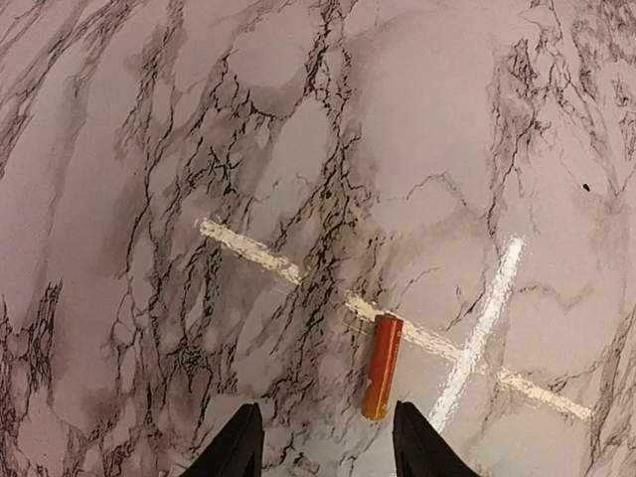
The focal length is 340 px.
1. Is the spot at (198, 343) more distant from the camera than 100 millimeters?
yes
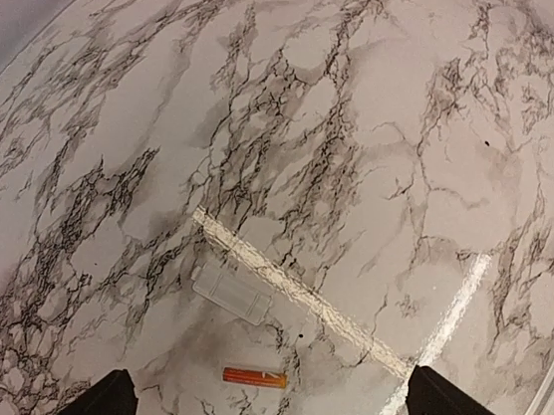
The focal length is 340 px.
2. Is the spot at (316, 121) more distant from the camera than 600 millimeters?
no
